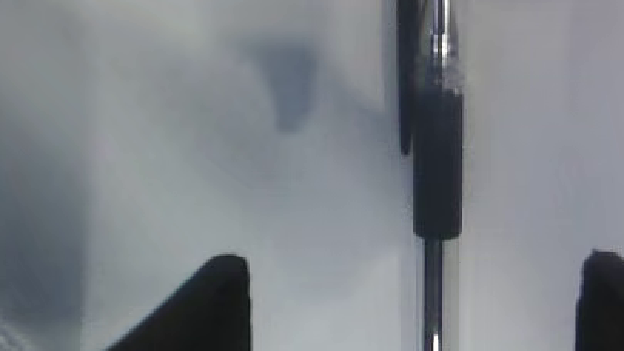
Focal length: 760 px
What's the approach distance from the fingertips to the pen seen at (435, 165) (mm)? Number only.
36
